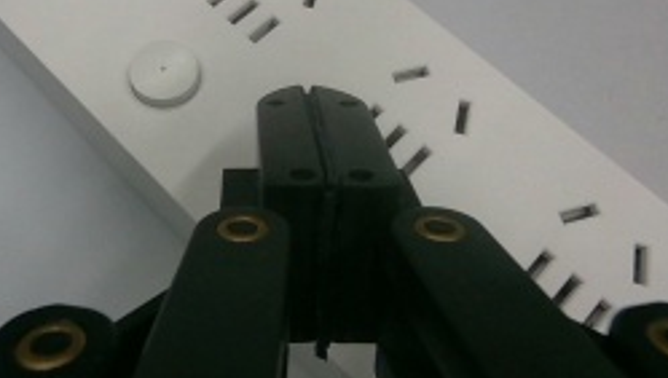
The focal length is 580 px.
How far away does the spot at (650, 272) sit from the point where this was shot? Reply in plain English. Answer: The range from the camera to the spot at (650, 272) is 4.5 in.
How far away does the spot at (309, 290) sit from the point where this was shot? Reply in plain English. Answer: The range from the camera to the spot at (309, 290) is 3.3 in.
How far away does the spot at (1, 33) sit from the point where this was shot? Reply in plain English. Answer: The range from the camera to the spot at (1, 33) is 5.0 in.
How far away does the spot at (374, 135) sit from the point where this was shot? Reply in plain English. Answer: The range from the camera to the spot at (374, 135) is 3.6 in.
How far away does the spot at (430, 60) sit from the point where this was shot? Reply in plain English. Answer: The range from the camera to the spot at (430, 60) is 4.9 in.
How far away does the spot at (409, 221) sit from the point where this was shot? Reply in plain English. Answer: The range from the camera to the spot at (409, 221) is 3.1 in.
